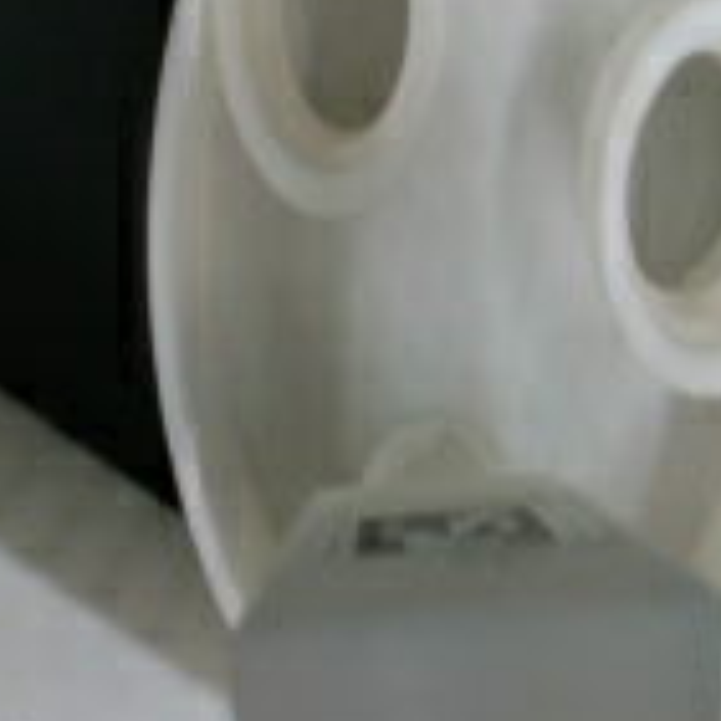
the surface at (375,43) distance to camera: 5.4 in
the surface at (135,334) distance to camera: 6.1 in
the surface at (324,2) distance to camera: 5.3 in
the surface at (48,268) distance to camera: 6.1 in
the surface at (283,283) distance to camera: 5.6 in
